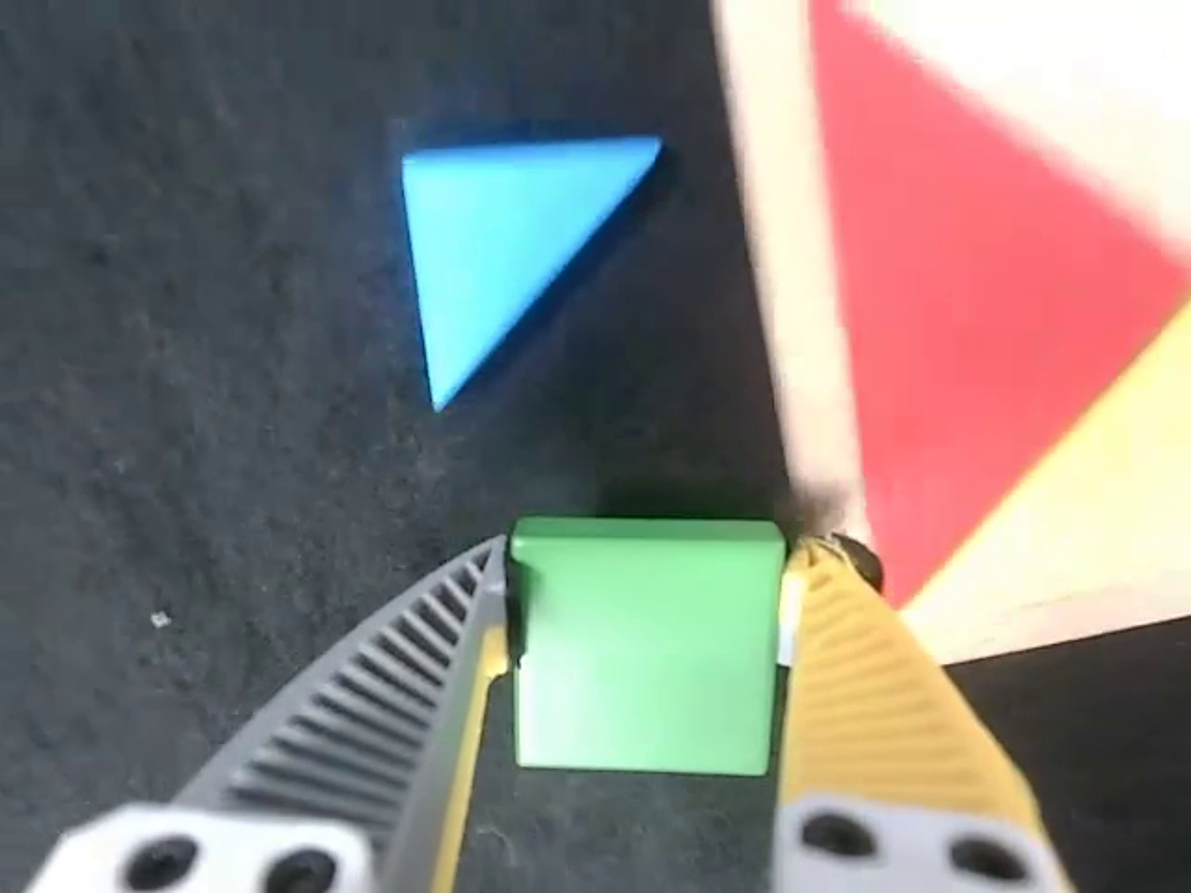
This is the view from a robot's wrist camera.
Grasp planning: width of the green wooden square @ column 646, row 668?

3.7 centimetres

